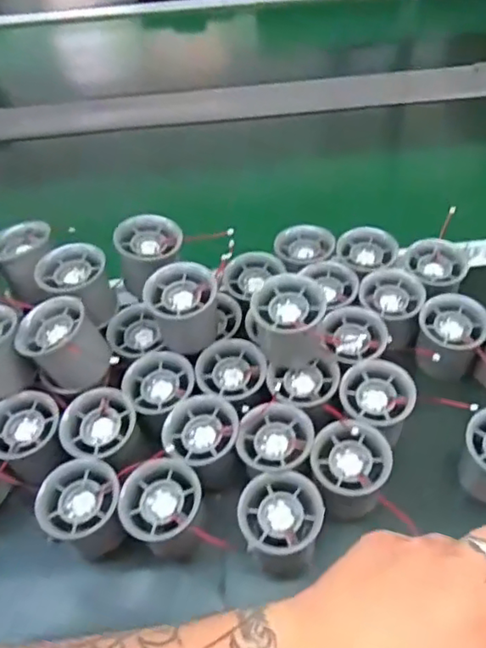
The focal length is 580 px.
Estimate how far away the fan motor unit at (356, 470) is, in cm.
43.1
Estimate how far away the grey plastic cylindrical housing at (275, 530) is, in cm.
41.9
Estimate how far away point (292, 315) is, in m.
0.440
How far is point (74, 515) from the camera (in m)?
0.403
